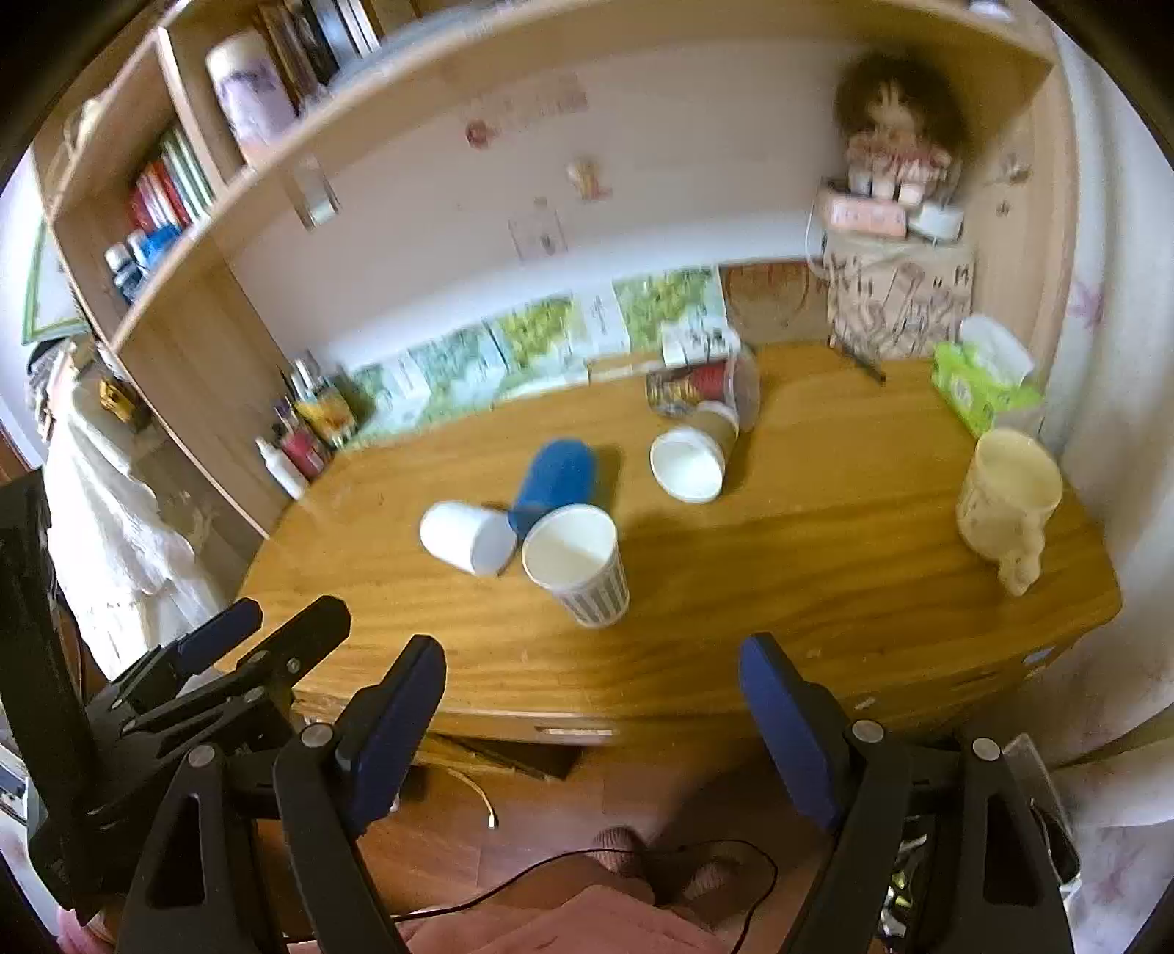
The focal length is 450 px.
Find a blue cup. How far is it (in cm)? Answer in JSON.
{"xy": [552, 478], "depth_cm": 41.8}
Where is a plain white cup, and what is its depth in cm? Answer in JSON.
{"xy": [468, 538], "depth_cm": 40.4}
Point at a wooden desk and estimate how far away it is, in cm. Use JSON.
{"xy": [808, 558], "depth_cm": 35.0}
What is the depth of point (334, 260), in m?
0.555
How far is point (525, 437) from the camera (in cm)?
57.5
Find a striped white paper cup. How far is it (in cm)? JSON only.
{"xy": [580, 562], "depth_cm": 33.6}
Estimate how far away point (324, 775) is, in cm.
6.1
